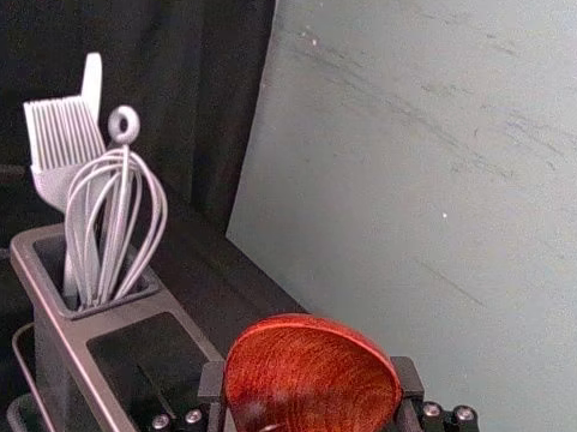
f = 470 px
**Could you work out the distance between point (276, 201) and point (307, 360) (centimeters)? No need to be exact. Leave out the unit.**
78

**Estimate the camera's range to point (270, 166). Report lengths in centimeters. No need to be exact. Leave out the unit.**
92

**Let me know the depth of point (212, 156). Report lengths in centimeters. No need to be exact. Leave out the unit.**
92

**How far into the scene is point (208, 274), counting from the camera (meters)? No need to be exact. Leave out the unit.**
0.53

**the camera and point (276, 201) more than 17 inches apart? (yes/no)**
Yes

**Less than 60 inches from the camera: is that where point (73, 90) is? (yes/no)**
Yes

